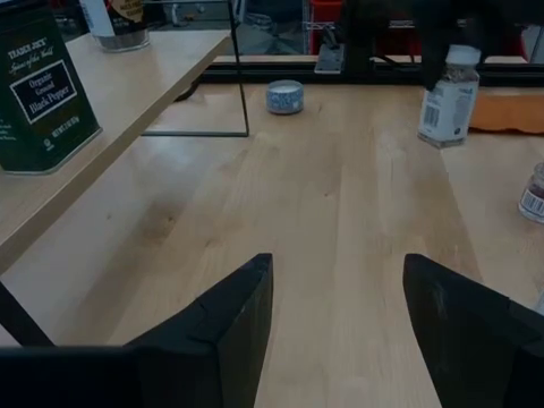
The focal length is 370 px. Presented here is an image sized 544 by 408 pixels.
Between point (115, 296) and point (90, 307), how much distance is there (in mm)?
21

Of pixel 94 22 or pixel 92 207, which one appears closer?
pixel 94 22

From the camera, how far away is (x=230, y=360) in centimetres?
6.5

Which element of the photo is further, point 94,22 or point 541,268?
point 94,22

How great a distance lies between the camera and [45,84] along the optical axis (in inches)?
8.56

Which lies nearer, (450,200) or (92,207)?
(450,200)

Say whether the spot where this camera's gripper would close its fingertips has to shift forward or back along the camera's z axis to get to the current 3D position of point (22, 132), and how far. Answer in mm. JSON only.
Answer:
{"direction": "forward", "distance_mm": 98}

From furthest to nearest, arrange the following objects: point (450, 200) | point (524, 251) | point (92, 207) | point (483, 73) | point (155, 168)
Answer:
1. point (483, 73)
2. point (155, 168)
3. point (92, 207)
4. point (450, 200)
5. point (524, 251)

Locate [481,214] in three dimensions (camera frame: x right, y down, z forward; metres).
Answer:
(0.224, 0.012, 0.373)

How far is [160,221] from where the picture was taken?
1.352 ft

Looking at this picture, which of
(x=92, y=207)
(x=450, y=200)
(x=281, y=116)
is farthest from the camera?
(x=281, y=116)

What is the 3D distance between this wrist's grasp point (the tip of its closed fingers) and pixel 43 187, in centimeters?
17.9

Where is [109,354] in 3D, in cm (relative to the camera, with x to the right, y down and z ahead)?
(-1.6, 1.4, 3.7)

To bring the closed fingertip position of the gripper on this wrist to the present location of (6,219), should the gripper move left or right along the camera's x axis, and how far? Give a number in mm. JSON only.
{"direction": "left", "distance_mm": 149}

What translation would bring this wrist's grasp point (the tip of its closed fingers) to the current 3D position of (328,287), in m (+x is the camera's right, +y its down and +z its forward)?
(0.029, 0.053, 0.210)

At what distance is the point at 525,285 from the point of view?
0.979ft

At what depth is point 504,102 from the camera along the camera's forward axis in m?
0.570

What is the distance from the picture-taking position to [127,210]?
43.5 centimetres

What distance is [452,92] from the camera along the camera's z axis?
1.253ft

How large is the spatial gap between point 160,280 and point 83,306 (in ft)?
0.214

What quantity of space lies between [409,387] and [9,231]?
0.253 m

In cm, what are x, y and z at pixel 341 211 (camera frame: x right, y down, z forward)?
(7.7, 0.8, 39.8)

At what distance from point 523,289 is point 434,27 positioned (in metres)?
0.257

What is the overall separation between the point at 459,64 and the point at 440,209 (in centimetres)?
15.6

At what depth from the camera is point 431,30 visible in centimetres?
34.5

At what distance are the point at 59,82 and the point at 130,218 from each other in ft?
0.710

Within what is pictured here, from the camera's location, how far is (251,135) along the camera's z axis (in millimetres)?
559
